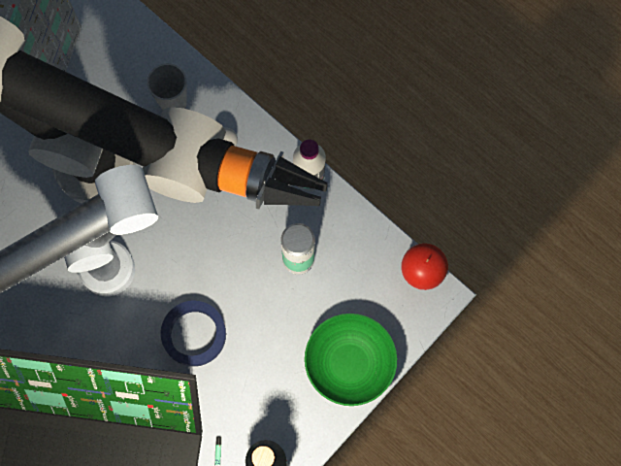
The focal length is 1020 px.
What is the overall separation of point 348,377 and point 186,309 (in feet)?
0.937

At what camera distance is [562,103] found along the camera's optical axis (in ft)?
9.158

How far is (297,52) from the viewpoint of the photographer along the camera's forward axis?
9.278 feet

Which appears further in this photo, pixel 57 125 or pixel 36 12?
pixel 36 12

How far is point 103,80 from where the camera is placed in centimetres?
179.1

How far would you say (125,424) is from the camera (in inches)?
63.78

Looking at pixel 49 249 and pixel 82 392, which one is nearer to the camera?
pixel 49 249

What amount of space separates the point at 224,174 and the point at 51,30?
0.421 m

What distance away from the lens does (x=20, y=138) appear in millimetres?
1762

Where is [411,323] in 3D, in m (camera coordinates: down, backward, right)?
(0.150, -1.679, 0.167)

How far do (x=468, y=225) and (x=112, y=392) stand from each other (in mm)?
1405

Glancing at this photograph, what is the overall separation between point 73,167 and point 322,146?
1263mm

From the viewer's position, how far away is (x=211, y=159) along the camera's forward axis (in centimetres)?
151.0

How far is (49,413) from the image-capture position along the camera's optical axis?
1.617 meters

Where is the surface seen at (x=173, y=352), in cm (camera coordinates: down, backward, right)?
(19.3, -164.1, -22.1)

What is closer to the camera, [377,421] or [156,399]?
[156,399]

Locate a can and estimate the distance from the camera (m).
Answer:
(298, 249), 1.573 m

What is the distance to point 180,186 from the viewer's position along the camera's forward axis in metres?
1.517
